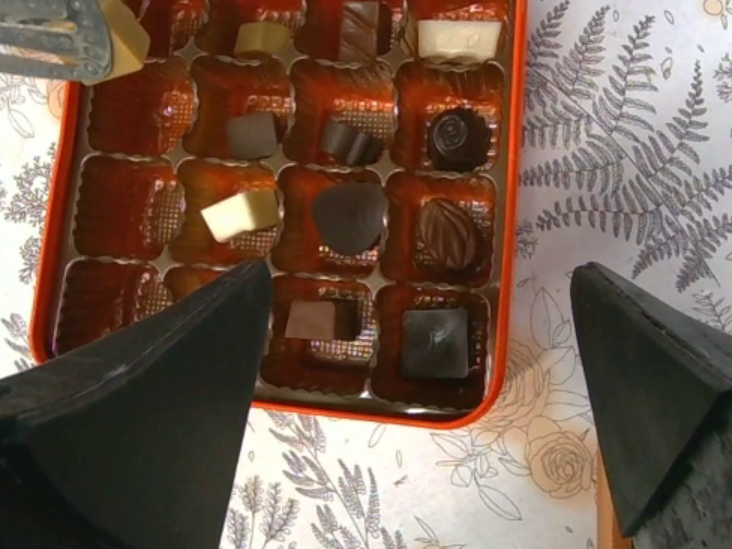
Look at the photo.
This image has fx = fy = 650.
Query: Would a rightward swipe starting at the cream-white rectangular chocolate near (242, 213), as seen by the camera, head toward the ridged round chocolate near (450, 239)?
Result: Yes.
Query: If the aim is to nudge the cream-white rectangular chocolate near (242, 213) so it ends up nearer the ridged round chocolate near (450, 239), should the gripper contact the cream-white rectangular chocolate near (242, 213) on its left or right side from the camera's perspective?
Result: Left.
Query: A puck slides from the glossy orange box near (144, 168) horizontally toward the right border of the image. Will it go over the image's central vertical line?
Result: Yes.
